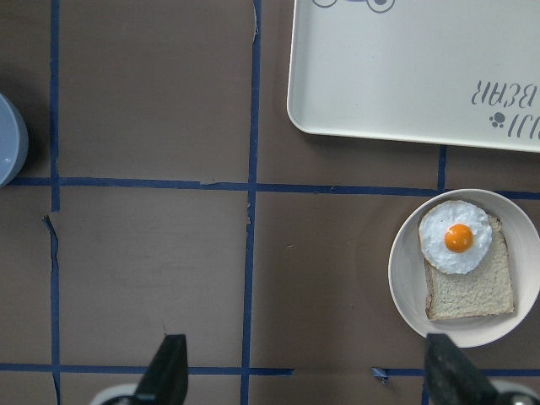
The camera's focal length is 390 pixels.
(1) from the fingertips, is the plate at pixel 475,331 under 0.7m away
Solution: Yes.
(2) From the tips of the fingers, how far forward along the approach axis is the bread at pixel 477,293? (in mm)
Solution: ~325mm.
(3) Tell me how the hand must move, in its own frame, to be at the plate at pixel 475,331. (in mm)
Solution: Right 248mm, down 142mm, forward 327mm.
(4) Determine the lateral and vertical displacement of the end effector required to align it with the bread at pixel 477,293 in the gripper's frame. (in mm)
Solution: Right 247mm, down 91mm.
